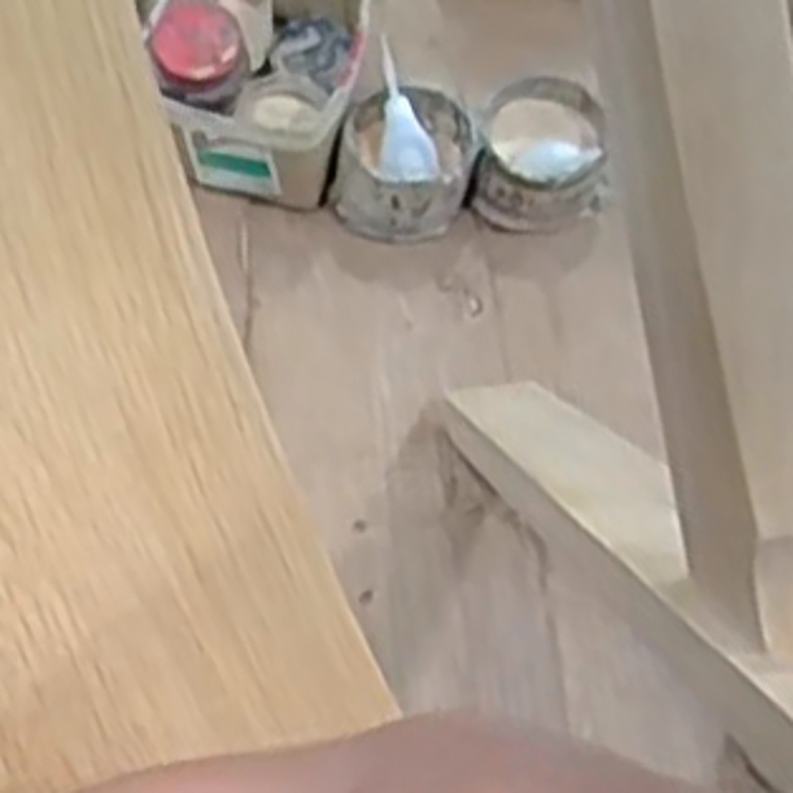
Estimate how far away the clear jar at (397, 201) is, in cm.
90.8
